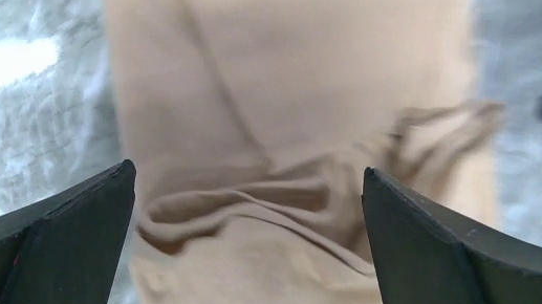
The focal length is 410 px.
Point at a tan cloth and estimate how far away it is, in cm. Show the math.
Location: (287, 7)
Endpoints: (122, 134), (468, 99)
Size in pixels = sqrt((468 - 122)^2 + (134 - 99)^2) = 348 px
Real size: about 20.3 cm
Depth = focal length * real size / size in pixels = 410 * 20.3 / 348 = 23.9 cm
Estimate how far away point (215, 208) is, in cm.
22.1
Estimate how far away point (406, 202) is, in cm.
10.6
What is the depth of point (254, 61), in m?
0.226
